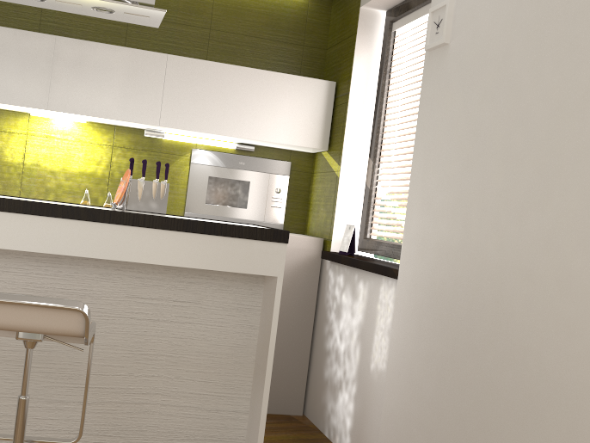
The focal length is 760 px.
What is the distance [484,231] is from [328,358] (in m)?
1.91

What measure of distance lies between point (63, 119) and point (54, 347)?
1943mm

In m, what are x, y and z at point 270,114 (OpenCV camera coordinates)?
(-0.15, -0.65, 4.66)

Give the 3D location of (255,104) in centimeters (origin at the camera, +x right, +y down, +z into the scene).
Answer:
(-24, -71, 463)

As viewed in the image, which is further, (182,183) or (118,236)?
(182,183)

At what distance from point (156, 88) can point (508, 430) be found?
2906 millimetres

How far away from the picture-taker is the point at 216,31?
4.88 m

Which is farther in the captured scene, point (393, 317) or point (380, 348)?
point (380, 348)

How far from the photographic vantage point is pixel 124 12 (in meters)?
3.27

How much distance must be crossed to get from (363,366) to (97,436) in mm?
1376

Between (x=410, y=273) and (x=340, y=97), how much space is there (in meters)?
1.80

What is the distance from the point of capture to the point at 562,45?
2.37m

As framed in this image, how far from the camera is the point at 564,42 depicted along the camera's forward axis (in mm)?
2367

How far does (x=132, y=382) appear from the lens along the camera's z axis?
10.6ft

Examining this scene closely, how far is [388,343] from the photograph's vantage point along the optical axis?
143 inches

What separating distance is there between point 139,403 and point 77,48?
2.17 metres

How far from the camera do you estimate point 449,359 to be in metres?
2.82

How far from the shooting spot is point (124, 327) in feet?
10.5

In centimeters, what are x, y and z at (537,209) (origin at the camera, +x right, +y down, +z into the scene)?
(75, -4, 241)

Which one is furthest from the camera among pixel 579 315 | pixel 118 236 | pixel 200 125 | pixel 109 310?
pixel 200 125

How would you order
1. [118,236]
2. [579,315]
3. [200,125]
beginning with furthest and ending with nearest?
[200,125], [118,236], [579,315]

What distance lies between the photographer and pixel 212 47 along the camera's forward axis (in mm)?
4881

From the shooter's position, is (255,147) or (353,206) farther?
(255,147)
